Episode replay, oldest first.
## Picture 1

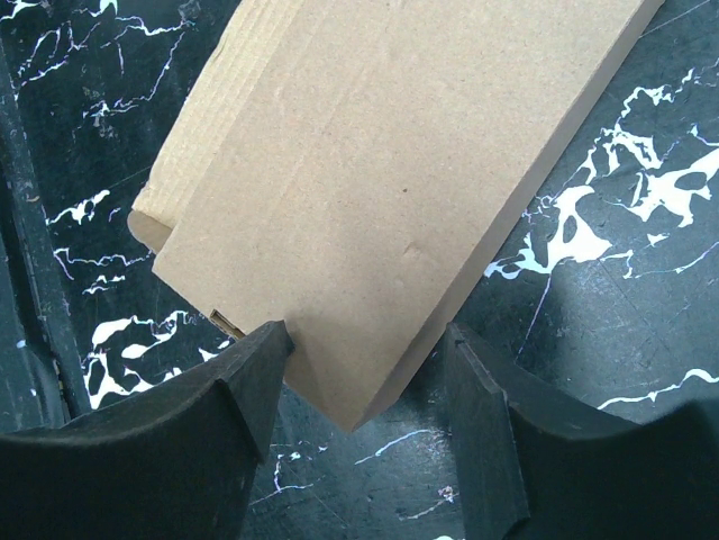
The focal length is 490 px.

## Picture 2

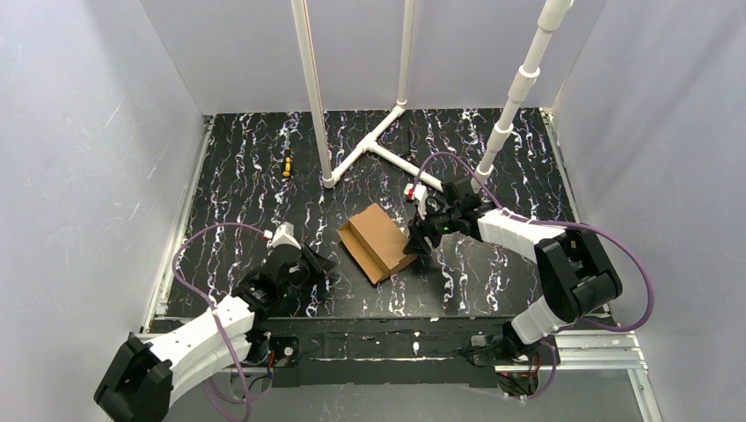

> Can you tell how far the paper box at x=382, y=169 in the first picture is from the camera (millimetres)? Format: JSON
{"estimate_mm": 146}
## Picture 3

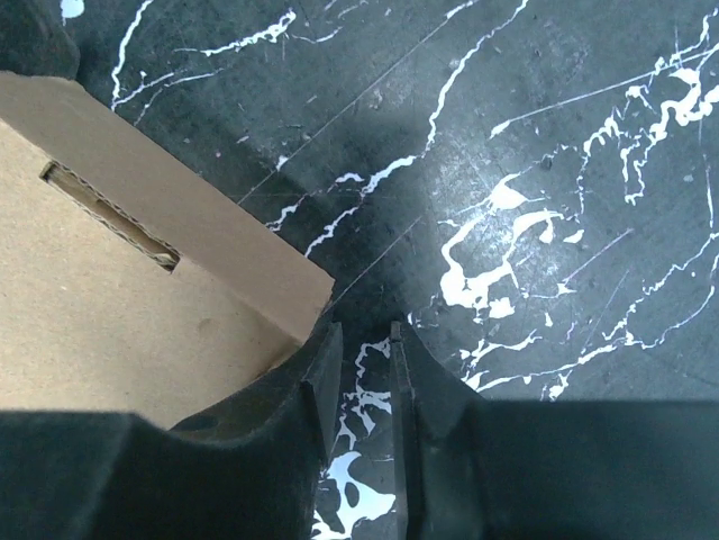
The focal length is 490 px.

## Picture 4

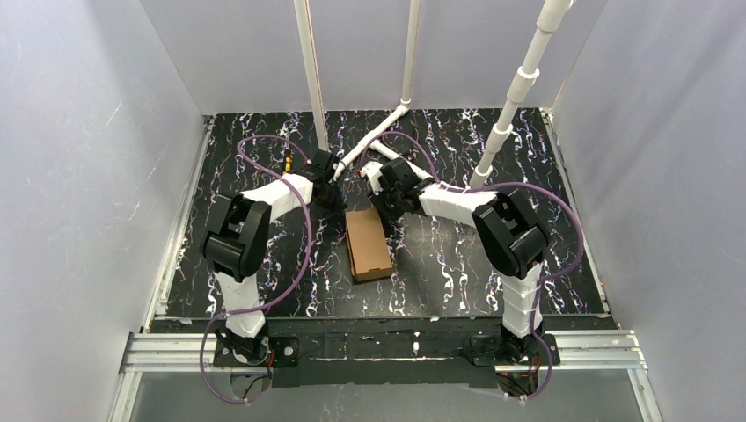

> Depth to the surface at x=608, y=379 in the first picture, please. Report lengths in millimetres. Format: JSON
{"estimate_mm": 168}
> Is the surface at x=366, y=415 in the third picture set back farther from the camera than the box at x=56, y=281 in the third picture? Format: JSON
{"estimate": true}
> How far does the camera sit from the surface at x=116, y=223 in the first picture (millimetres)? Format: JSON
{"estimate_mm": 249}
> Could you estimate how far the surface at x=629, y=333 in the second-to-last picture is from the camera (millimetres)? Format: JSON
{"estimate_mm": 149}
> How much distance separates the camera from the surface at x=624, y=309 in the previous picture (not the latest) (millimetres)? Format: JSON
{"estimate_mm": 147}
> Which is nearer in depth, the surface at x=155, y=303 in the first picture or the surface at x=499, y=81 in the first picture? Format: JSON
{"estimate": "surface at x=499, y=81 in the first picture"}
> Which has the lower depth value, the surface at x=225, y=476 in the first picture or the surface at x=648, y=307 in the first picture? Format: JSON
{"estimate": "surface at x=225, y=476 in the first picture"}
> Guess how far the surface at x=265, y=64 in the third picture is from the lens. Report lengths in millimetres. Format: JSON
{"estimate_mm": 137}
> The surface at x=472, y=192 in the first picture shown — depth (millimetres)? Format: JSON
{"estimate_mm": 136}
